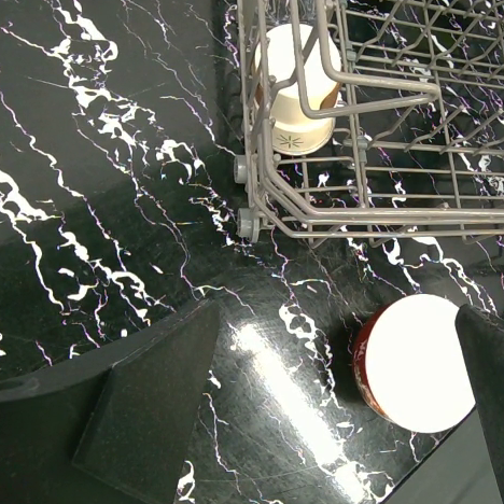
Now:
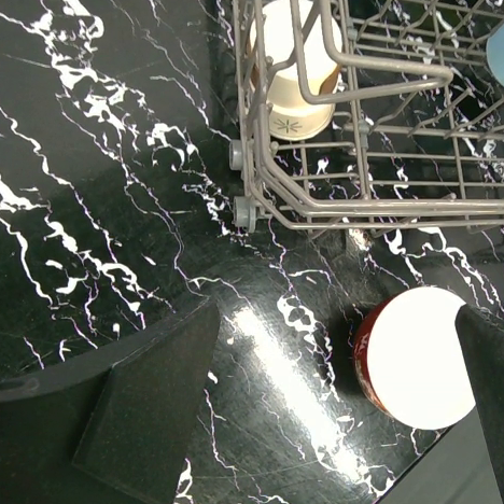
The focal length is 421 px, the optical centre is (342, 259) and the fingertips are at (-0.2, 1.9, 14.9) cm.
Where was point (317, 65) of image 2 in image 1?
[317, 83]
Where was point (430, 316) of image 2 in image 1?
[427, 321]
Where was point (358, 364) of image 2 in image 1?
[357, 370]
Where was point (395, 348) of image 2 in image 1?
[393, 353]
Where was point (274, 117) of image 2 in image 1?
[276, 133]
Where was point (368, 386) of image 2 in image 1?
[367, 391]
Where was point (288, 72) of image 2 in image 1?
[290, 91]
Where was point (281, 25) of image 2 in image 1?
[284, 47]
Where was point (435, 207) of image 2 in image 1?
[429, 215]
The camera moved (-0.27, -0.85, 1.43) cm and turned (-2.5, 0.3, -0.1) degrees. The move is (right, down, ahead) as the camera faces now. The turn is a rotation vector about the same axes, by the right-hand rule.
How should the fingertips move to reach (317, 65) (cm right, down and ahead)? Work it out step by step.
Same point in image 1: (317, 83)
Lens distortion: small
With the camera's turn undone = (317, 83) rotated by (2.5, -0.3, 0.1) degrees = (315, 61)
Shift in y = 61 - 65 = -4 px, too small to triangulate
Depth by eye: about 29.2 cm
Right of the camera: about -1.8 cm
Down from the camera: about -13.6 cm
From the fingertips = (right, down, depth) - fingertips = (-1.8, -13.6, 29.2) - (-0.2, 1.9, 14.9) = (-1.6, -15.5, 14.3) cm
Is that point where the fingertips would close? no
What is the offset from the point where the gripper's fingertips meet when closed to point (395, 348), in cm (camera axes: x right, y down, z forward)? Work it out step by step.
Same point in image 1: (393, 353)
Lens distortion: small
With the camera's turn undone = (393, 353) rotated by (2.5, -0.3, 0.1) degrees = (390, 334)
Shift in y = 334 - 348 = -14 px
Pixels from centre = 334 - 259 = 75 px
Depth = (focal length * move down - pixels from centre * move ahead) / shift = (421 * (-0.85) - 75 * 1.43) / (-14) = (-357.85 - 107.25) / (-14) = -465.1 / (-14) = 33.2 cm
Right of the camera = (x - centre x) * depth / focal length = (395 - 342) * 33.2 / 421 = 4.2 cm
Down from the camera = (y - centre y) * depth / focal length = (348 - 259) * 33.2 / 421 = 7.0 cm
From the fingertips = (right, down, depth) - fingertips = (4.2, 7.0, 33.2) - (-0.2, 1.9, 14.9) = (4.4, 5.1, 18.3) cm
Is that point where the fingertips would close? no
